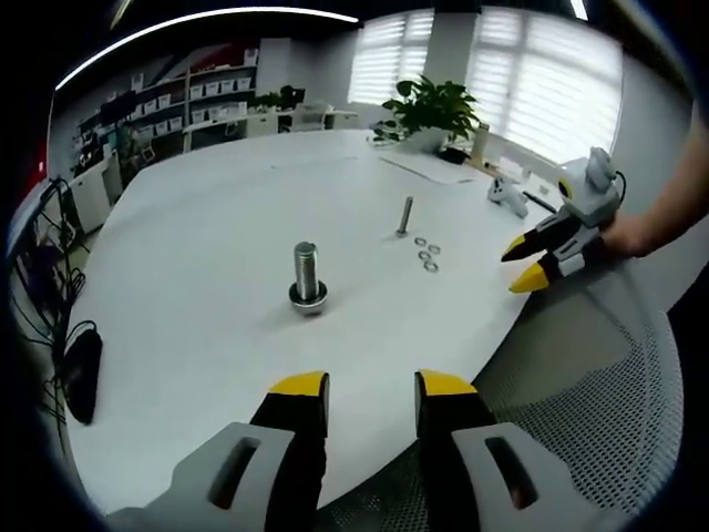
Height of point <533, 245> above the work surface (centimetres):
6.4
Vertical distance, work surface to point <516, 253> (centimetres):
4.2
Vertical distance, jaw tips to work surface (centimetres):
6.0
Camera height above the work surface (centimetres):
17.9
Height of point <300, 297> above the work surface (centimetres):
1.8
